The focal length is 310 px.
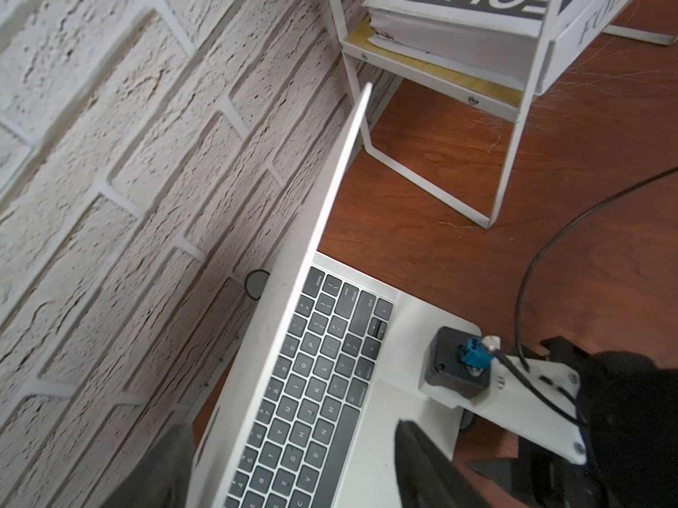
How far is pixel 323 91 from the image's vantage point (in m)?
0.424

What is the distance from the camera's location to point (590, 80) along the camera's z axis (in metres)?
0.440

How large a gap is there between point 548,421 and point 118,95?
369 millimetres

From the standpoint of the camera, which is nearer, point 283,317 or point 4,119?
point 283,317

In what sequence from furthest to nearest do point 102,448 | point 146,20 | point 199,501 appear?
point 102,448
point 146,20
point 199,501

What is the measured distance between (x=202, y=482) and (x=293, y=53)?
0.393 metres

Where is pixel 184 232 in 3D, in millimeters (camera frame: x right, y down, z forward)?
(-170, -22, 317)

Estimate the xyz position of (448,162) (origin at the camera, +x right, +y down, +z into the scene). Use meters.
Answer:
(0.145, -0.117, 0.447)

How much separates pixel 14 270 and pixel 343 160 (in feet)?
0.859

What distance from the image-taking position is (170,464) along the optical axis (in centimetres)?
7.0

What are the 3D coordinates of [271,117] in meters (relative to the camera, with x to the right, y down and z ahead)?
(-0.082, -0.153, 0.362)

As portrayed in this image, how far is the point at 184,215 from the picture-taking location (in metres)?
0.310

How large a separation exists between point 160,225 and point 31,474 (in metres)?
0.269

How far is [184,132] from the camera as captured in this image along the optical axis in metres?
0.279

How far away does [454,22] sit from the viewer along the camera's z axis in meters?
0.252

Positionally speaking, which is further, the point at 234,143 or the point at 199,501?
the point at 234,143

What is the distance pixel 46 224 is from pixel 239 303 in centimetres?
25.1

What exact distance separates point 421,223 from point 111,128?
0.353 meters

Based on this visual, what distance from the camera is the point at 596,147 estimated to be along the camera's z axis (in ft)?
1.322

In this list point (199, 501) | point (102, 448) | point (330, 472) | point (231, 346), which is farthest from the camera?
point (231, 346)

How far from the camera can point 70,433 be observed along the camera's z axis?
0.286 metres

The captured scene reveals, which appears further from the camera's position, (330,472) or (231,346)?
(231,346)

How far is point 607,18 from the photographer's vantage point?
0.821ft
